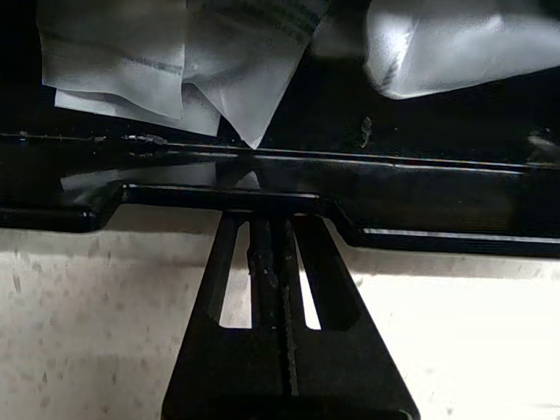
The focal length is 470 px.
[request] Out of the spot at pixel column 38, row 95 and the spot at pixel column 43, row 349, which one is the farther away?
[reply] My answer is the spot at pixel column 43, row 349.
[request] I need to know which is nearer the camera, the spot at pixel column 156, row 360 or the spot at pixel column 36, row 121.
[reply] The spot at pixel column 36, row 121 is nearer the lens.
[request] Given 10 inches, is the spot at pixel column 295, row 117 nearer the camera than that? True or false?
[reply] True
[request] Is it the case that the spot at pixel column 552, row 333 is closer to the camera than the spot at pixel column 526, row 143? True or false?
[reply] False
